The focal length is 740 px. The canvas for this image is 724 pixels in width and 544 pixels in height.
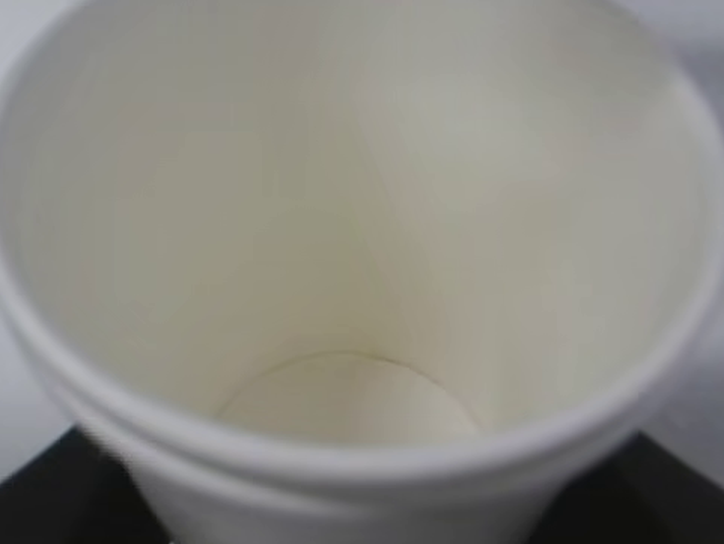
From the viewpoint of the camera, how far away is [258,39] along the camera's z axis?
0.337 ft

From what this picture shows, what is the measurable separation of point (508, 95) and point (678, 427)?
0.135m

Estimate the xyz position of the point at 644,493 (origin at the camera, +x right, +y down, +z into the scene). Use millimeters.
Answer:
(29, 23, 79)

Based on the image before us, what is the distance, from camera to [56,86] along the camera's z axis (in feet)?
0.269

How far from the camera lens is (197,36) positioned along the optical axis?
3.84 inches

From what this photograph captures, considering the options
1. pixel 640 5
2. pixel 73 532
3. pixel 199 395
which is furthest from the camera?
pixel 640 5

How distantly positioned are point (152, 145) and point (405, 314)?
0.209 ft

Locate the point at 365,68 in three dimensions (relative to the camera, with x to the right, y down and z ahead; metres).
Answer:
(0.000, -0.030, 0.109)

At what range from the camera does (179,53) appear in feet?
0.319

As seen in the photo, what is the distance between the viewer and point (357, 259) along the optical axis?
0.138m

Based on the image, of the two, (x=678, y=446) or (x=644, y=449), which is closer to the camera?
(x=644, y=449)

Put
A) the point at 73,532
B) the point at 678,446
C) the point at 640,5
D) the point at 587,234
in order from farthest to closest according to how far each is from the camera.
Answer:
the point at 640,5 > the point at 678,446 > the point at 587,234 > the point at 73,532

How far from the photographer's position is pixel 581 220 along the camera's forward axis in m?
0.101

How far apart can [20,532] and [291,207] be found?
0.226 feet

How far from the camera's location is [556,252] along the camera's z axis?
4.25 inches

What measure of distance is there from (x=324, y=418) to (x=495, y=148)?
0.070m

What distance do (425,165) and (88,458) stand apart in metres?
0.065

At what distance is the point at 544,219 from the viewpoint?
0.109 m

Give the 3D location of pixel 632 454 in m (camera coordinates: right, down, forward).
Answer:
(0.031, 0.021, 0.088)

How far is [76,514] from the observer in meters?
0.075

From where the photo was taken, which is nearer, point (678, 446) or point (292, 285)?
point (292, 285)

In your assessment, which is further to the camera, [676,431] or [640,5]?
[640,5]
